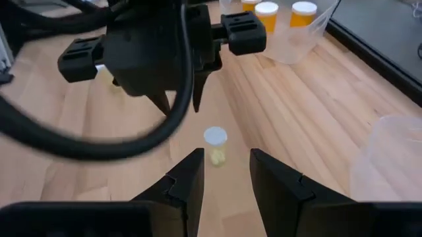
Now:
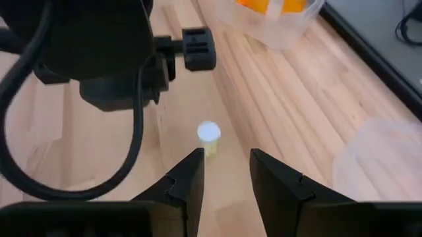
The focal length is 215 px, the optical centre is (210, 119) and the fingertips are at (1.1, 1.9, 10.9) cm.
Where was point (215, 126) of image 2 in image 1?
[221, 131]
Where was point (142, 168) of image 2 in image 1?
[152, 175]
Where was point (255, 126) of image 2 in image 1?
[263, 132]
